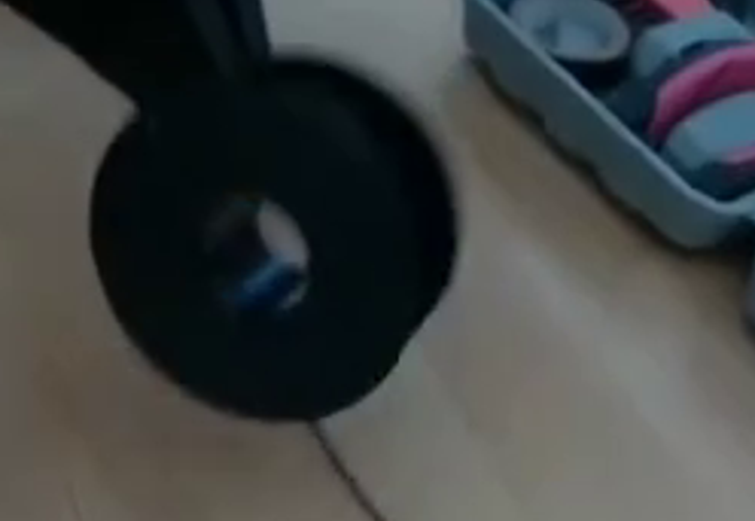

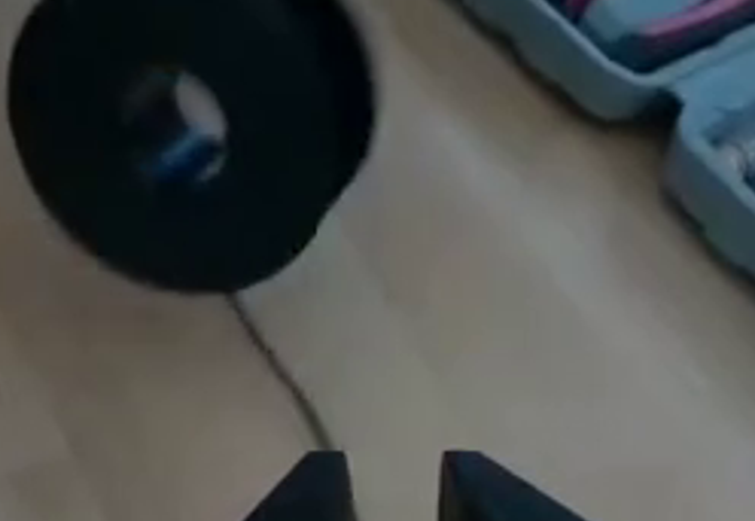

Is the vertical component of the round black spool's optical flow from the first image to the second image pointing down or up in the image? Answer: Up
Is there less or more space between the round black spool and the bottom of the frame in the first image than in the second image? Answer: Less
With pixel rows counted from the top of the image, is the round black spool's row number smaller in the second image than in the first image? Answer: Yes
